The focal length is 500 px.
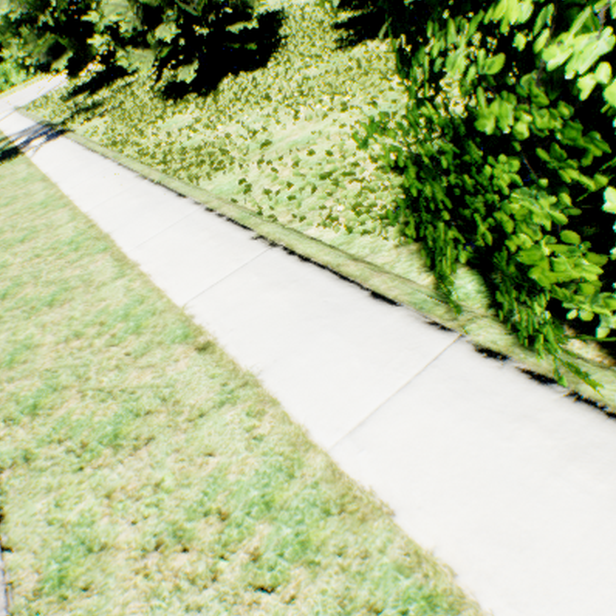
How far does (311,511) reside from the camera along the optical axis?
276cm

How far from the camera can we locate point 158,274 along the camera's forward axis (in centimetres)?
522

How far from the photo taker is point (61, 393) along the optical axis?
162 inches

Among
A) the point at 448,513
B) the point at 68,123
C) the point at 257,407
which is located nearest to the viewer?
the point at 448,513

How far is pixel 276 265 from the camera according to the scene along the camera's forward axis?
4.69m

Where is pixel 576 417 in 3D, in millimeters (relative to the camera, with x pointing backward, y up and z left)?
(-2807, -545, -1353)

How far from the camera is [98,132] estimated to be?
485 inches

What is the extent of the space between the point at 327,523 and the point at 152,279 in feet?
11.1

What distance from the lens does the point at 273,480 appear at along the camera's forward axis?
9.72ft

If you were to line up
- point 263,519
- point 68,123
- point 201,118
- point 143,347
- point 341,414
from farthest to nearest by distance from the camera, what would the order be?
1. point 68,123
2. point 201,118
3. point 143,347
4. point 341,414
5. point 263,519

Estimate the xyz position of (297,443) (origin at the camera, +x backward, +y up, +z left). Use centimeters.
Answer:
(-311, -81, 8)

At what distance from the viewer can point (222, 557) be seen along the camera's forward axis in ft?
8.84

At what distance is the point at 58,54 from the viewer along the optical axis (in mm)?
16743

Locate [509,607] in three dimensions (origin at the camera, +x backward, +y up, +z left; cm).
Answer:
(-226, -121, -80)

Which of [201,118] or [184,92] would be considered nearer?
[201,118]

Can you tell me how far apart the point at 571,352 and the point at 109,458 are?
10.0ft

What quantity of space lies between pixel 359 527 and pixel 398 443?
519 mm

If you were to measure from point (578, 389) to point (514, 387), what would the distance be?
0.99 feet

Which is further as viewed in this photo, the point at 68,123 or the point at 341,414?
the point at 68,123

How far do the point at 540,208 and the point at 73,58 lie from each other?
1943 centimetres

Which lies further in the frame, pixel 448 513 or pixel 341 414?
pixel 341 414

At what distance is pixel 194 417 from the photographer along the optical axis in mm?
3498

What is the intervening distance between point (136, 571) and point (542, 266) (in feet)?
8.55
